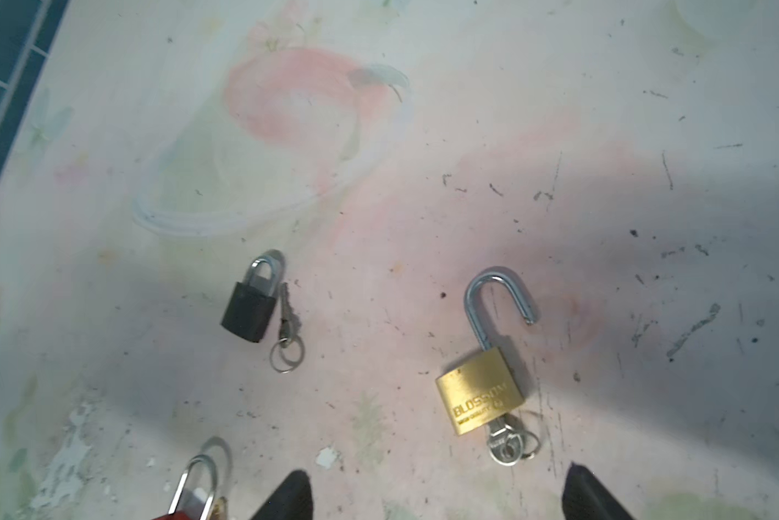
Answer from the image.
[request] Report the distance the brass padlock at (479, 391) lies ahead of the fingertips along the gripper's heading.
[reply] ~0.069 metres
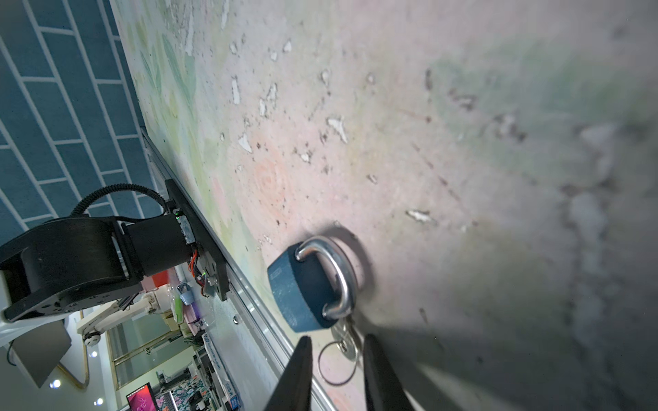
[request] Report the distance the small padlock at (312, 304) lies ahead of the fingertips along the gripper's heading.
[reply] ~0.010 metres
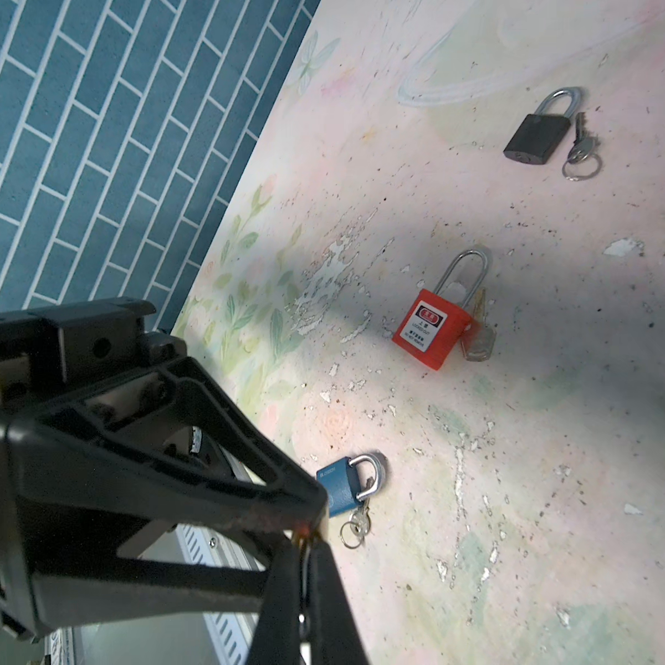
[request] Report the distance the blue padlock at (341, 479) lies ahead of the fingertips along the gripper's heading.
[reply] ~0.164 metres
